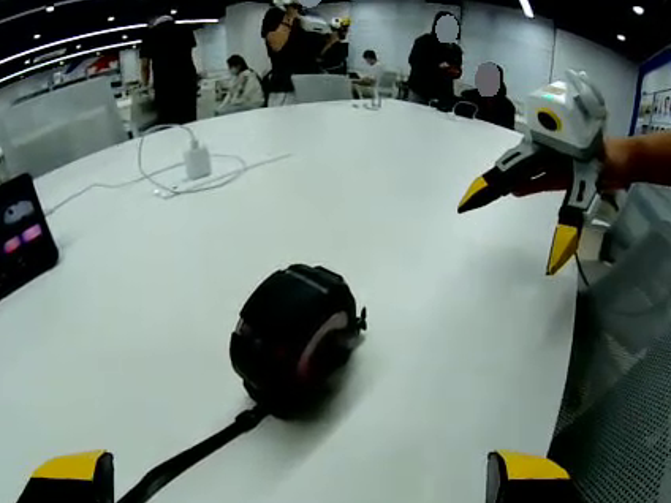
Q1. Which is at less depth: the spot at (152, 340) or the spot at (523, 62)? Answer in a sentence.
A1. Of the spot at (152, 340) and the spot at (523, 62), nearest the camera position is the spot at (152, 340).

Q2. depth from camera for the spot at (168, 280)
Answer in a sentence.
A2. The spot at (168, 280) lies at roughly 31.5 centimeters from the camera.

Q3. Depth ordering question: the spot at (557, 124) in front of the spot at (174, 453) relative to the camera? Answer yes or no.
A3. no

